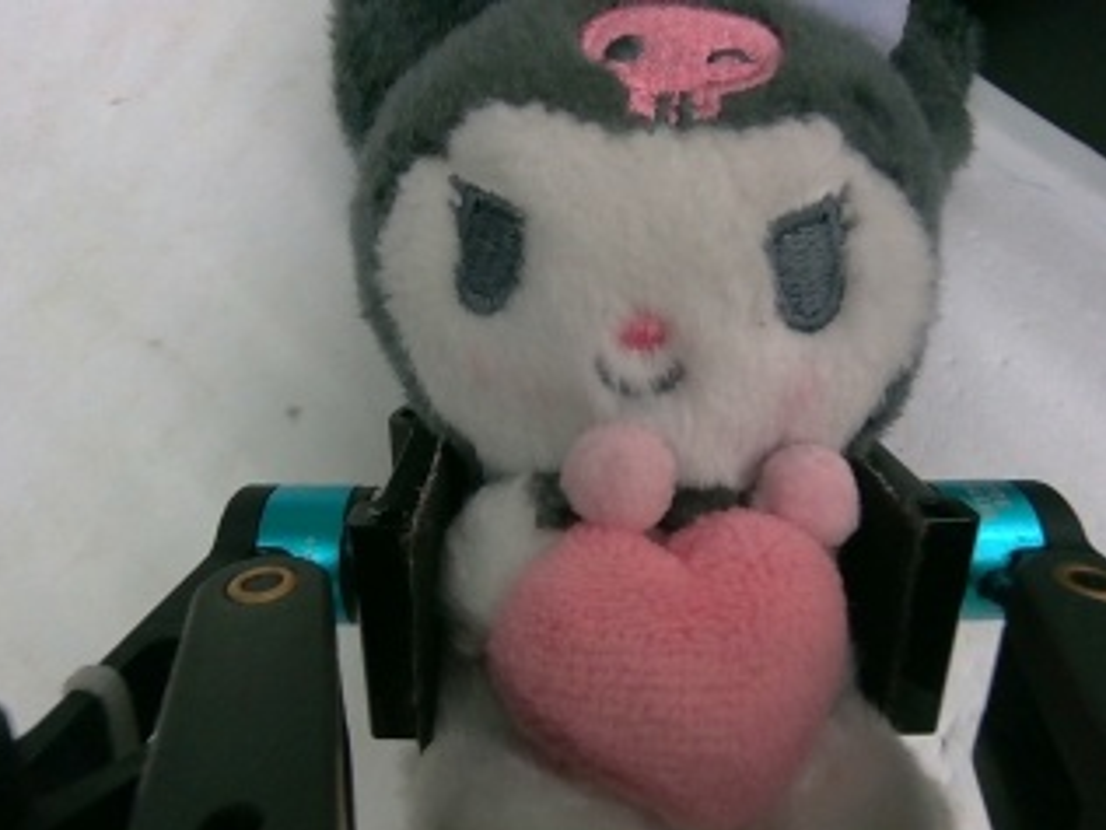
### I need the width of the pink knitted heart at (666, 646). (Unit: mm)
23 millimetres.

